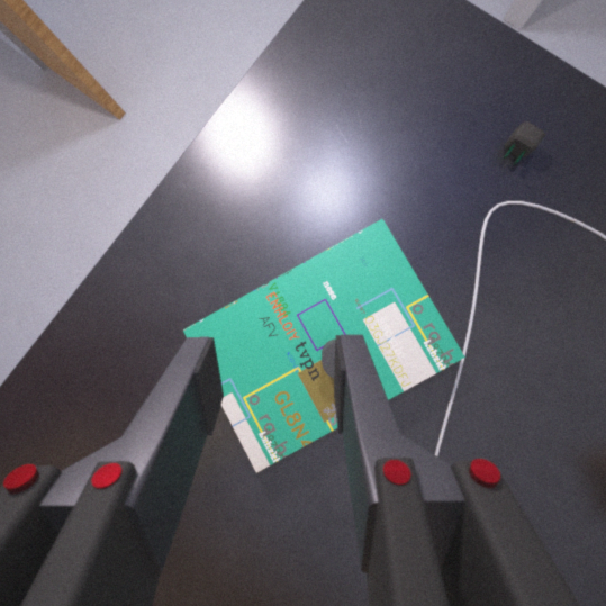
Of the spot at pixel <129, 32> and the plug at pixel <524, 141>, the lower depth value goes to the plug at pixel <524, 141>.
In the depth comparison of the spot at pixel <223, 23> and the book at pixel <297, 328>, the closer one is the book at pixel <297, 328>.
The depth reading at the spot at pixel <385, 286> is 32.9 cm.
